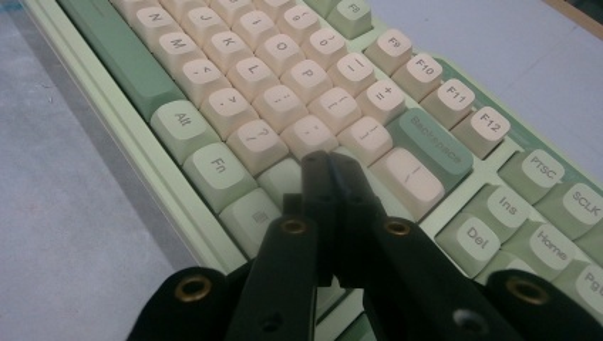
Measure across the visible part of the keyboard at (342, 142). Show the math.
Actual size ≈ 21.0 cm
Opposite edges: (96, 110), (585, 174)
Size in pixels = √((585 - 96)² + (174 - 110)²) = 493 px
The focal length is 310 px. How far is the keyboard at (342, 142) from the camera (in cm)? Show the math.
Depth = focal length × actual size / size in pixels = 310 × 21.0 / 493 = 13.2 cm
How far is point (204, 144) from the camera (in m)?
0.111
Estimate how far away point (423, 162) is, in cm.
12.3
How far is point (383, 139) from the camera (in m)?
0.123
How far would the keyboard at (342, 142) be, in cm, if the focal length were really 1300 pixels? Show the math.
Depth = focal length × actual size / size in pixels = 1300 × 21.0 / 493 = 55.4 cm
